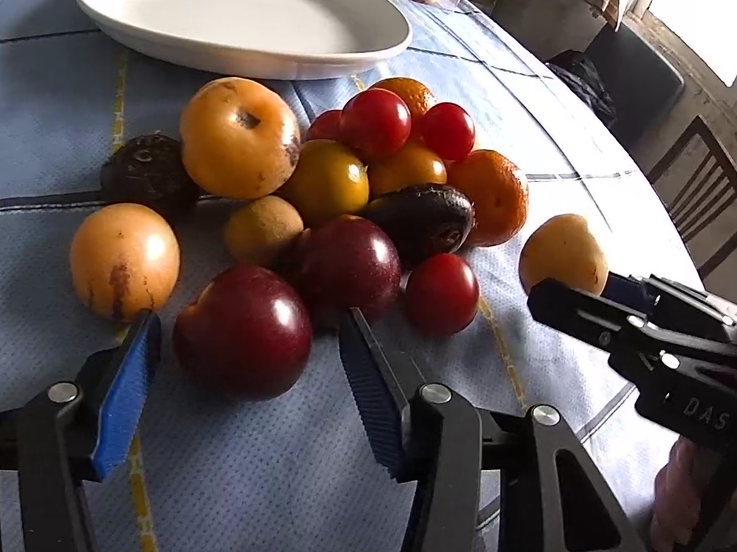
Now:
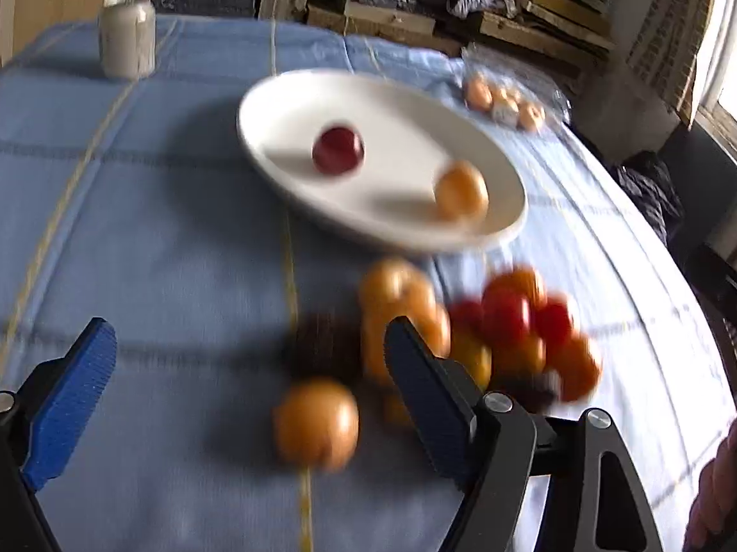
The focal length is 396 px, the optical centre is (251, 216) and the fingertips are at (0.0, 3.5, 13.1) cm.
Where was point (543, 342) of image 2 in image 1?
[437, 158]
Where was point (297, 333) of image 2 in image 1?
[113, 161]
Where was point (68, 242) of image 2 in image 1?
out of view
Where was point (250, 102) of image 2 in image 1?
out of view
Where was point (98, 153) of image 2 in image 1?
out of view
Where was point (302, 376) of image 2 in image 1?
[110, 203]
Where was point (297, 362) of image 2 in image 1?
[114, 190]
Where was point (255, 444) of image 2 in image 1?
[58, 290]
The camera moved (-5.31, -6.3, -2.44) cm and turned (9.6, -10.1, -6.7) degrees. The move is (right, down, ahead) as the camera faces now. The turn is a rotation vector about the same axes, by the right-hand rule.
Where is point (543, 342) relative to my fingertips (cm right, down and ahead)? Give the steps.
Same point in image 1: (437, 158)
Lens distortion: too large to triangulate
Depth by eye ≈ 17.4 cm
Right of the camera ≈ 16.8 cm
Down from the camera ≈ 7.3 cm
Offset = (right, down, depth) − fingertips = (16.8, 7.3, 17.4) − (0.0, 3.5, 13.1) = (16.8, 3.8, 4.3) cm
Would closing now pinch that exact spot? no
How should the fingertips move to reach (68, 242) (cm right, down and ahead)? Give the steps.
Same point in image 1: out of view, so can't triangulate
Depth by eye ≈ 23.7 cm
Right of the camera ≈ -11.9 cm
Down from the camera ≈ 1.7 cm
Offset = (right, down, depth) − fingertips = (-11.9, 1.7, 23.7) − (0.0, 3.5, 13.1) = (-11.9, -1.8, 10.6) cm
Would closing now pinch that exact spot? no
